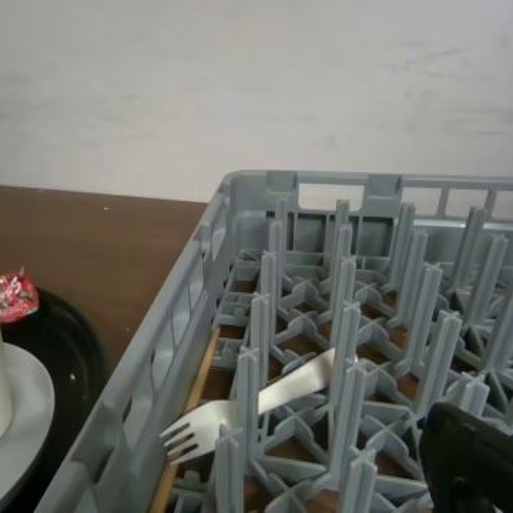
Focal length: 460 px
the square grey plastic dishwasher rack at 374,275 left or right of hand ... Right.
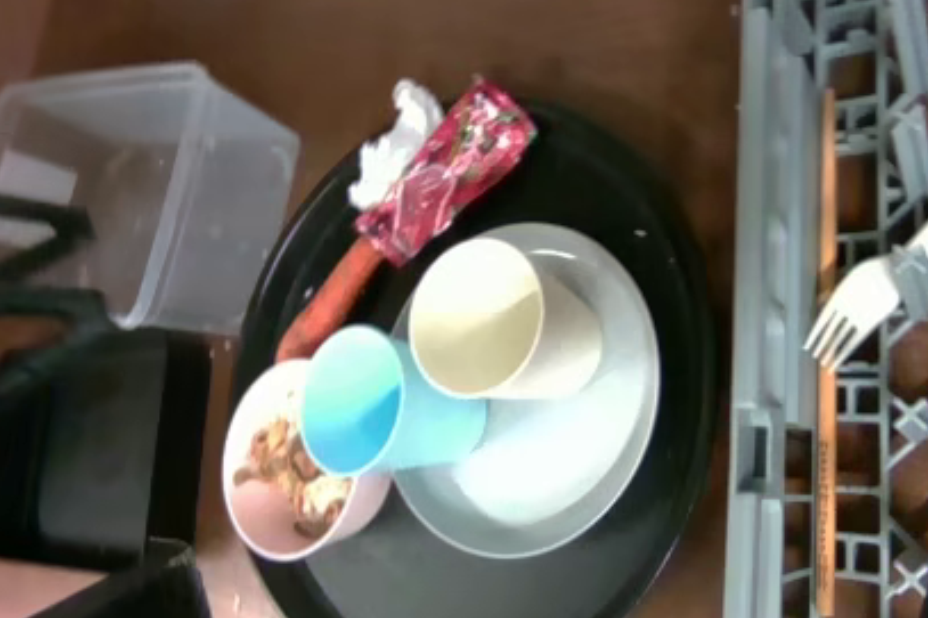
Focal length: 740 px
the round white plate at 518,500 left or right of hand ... Left.
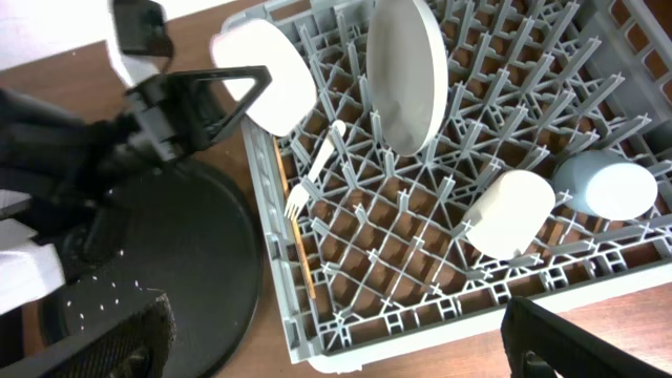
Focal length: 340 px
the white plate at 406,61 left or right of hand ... Right.
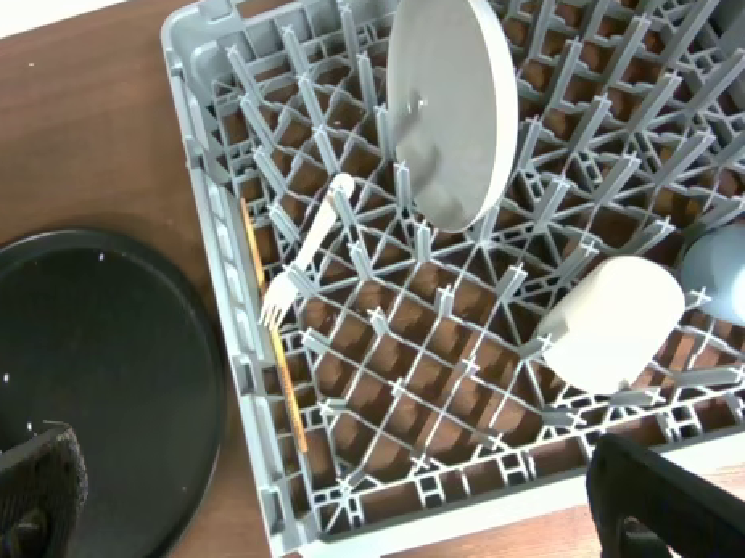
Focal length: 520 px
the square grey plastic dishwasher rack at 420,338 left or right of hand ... Right.
